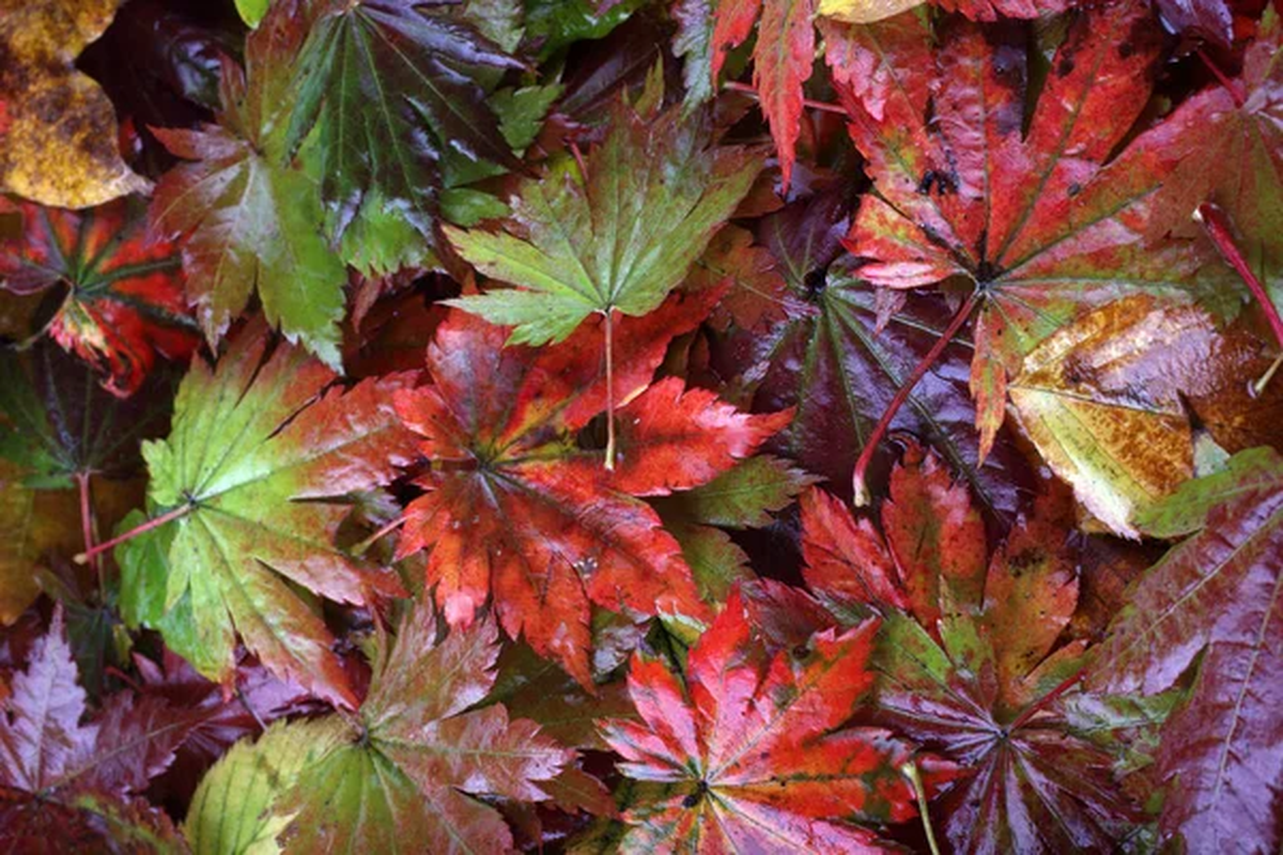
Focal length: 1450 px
From the camera, how far is the green maple leaf @ [261, 509]? (in millimetres) Return JSON.
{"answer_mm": 344}
More than 600 mm between the camera and the small yellow leaf fragment @ [1119, 402]? Return JSON.
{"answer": false}
The leaf stem @ [905, 396]: more than 200 mm from the lens or not? Return JSON.
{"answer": true}
distance camera the spot at pixel [905, 712]
(in millimetres) Return JSON.
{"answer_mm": 299}
In this picture, how far from the camera is the japanese maple leaf @ [559, 486]? (in millimetres) Return JSON.
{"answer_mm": 314}
Does the gap between the lens and the spot at pixel [469, 548] exceed 200 mm? Return JSON.
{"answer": true}
How far is the spot at pixel [471, 340] from me, looking through this camera? (in millimetres) Return JSON.
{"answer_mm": 322}
please estimate depth for the spot at pixel [550, 281]
(in millimetres) Return JSON.
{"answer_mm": 309}
